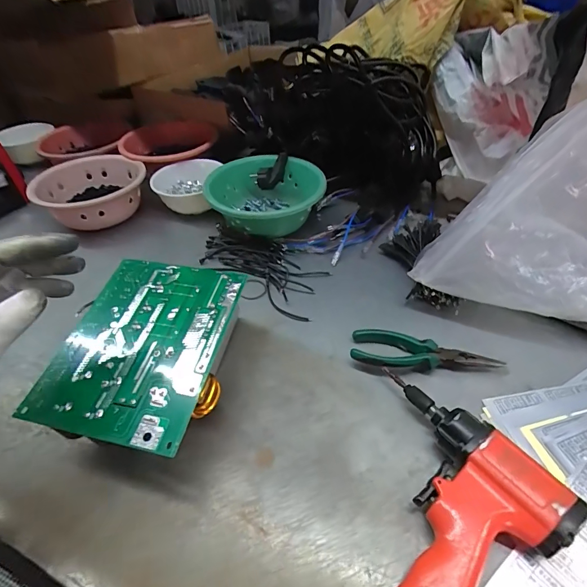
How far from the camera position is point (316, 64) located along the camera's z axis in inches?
25.80

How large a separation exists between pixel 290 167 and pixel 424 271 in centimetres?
30.8

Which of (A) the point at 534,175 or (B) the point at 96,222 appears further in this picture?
(B) the point at 96,222

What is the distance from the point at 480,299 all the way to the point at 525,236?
87 mm

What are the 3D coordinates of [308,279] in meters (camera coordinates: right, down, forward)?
(0.021, -0.020, 0.513)

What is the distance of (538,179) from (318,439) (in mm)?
320

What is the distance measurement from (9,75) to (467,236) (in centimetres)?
100.7

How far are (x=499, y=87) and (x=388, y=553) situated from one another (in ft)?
2.118

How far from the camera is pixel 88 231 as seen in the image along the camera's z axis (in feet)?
2.040

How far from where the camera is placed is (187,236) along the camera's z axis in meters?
0.594

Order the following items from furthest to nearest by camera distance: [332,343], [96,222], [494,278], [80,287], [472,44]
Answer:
1. [472,44]
2. [96,222]
3. [80,287]
4. [332,343]
5. [494,278]

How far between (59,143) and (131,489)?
2.505ft

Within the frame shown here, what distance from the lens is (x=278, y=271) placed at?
1.714ft

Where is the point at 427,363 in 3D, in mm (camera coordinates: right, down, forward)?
(142, 75, 397)

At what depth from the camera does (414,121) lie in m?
0.662

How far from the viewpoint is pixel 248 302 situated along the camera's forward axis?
488 millimetres

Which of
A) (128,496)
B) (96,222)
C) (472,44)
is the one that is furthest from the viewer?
(472,44)

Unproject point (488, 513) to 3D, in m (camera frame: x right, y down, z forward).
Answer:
(0.147, 0.166, 0.281)

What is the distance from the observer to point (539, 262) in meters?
0.375

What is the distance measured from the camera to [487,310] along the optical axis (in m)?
0.444

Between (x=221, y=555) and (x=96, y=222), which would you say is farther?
(x=96, y=222)

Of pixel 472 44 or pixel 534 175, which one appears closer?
pixel 534 175

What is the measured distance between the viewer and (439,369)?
40.3 centimetres
